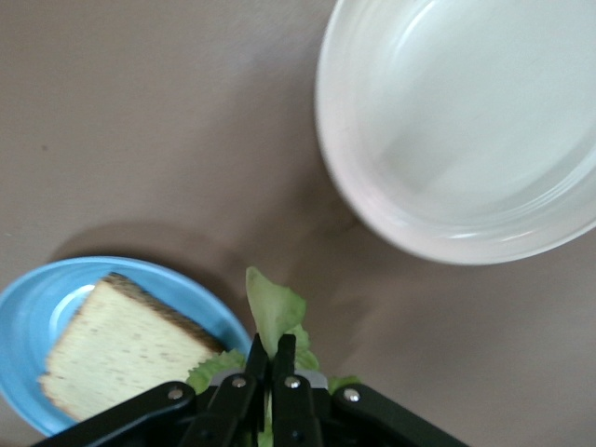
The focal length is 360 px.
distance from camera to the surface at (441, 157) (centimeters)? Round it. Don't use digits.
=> twenty-two centimetres
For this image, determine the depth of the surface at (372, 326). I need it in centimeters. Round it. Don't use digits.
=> twenty-seven centimetres
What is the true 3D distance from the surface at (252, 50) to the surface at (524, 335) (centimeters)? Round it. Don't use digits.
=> twenty-eight centimetres
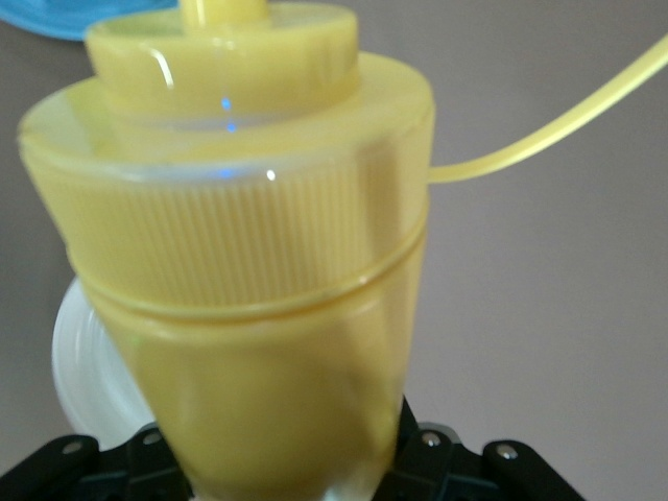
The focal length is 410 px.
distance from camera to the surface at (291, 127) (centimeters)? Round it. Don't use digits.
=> eleven centimetres
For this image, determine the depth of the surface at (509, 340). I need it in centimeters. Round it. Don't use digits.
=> thirty-one centimetres
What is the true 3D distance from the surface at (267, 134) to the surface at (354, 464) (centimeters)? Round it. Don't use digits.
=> seven centimetres
